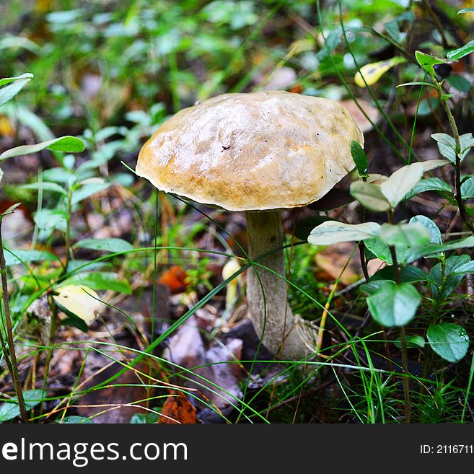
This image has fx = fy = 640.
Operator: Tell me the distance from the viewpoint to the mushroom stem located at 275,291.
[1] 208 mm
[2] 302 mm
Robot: 2
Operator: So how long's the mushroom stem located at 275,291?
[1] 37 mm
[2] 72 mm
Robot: 2
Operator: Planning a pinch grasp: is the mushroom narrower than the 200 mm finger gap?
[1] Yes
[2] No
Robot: 1
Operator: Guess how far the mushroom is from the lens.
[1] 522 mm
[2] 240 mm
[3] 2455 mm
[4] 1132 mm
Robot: 2
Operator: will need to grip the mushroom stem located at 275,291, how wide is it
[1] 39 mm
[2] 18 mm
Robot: 2
